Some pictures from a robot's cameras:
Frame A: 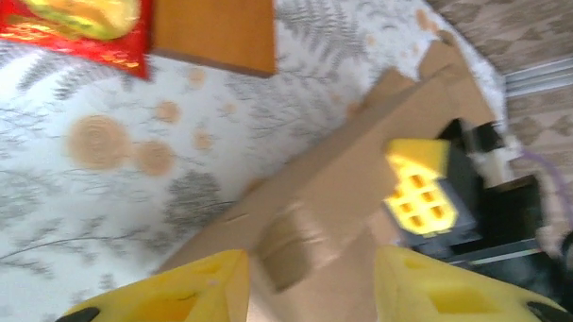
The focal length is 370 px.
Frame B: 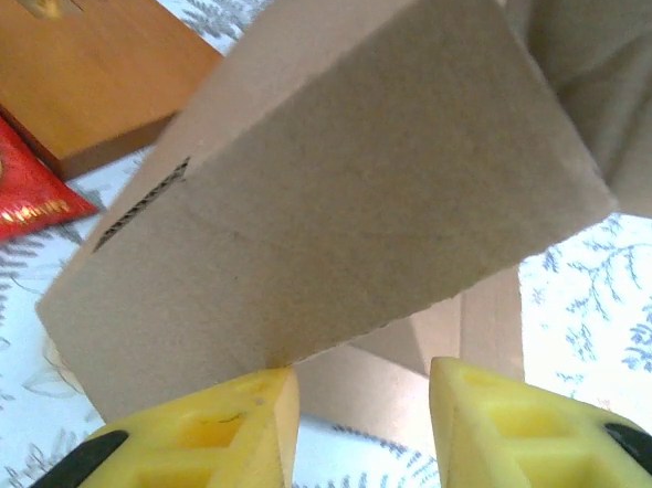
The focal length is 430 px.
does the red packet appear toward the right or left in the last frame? Left
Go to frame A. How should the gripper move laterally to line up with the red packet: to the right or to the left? Left
